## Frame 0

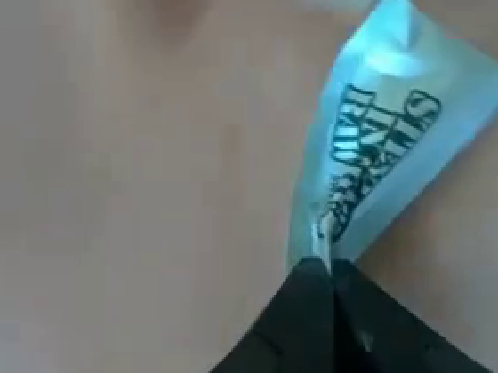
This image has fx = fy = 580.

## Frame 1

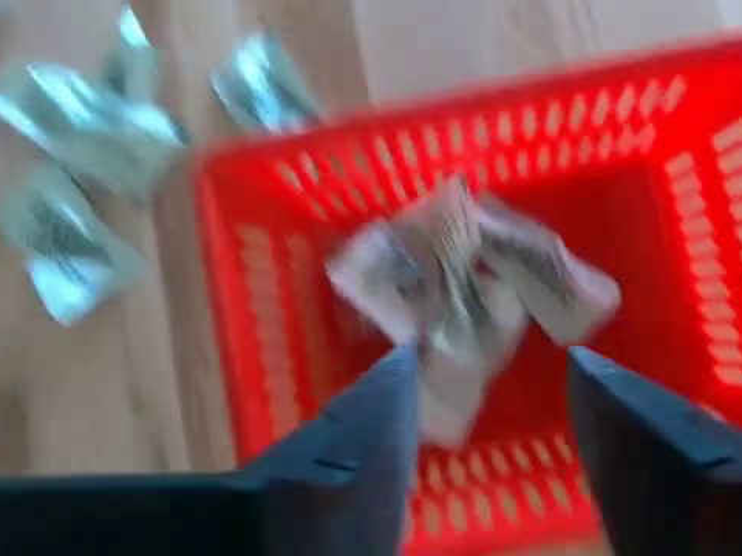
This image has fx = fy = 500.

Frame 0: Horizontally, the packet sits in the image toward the right.
